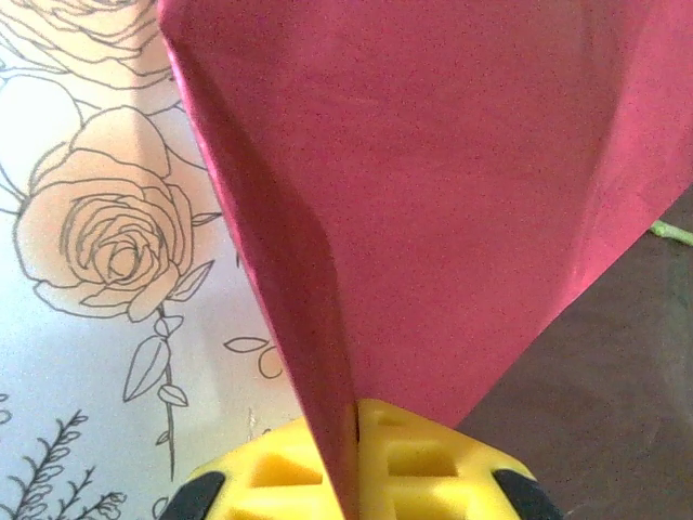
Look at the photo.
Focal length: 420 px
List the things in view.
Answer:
A red sheet, yellow gripper fingers with dark parts, a pale surface printed with flowers, a dark brown surface and a bit of a thin green object are in view.
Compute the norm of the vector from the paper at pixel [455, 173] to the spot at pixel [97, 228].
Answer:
77 millimetres
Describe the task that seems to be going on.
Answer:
The gripper seems to be lifting or folding a sheet of thin red material.
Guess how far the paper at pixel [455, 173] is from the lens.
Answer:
104 millimetres
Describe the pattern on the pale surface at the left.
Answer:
It has dark outline drawings of roses and leafy stems, with peach coloring on the roses.
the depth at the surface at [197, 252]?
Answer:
77 millimetres
